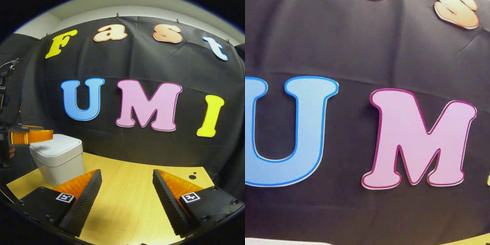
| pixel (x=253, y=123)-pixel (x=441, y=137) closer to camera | pixel (x=253, y=123) |
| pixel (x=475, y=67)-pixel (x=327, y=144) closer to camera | pixel (x=327, y=144) |
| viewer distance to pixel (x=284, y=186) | 48.9 cm |
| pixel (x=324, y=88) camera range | 50.5 cm |
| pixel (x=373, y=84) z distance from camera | 54.1 cm |
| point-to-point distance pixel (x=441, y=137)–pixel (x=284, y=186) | 47.1 cm |
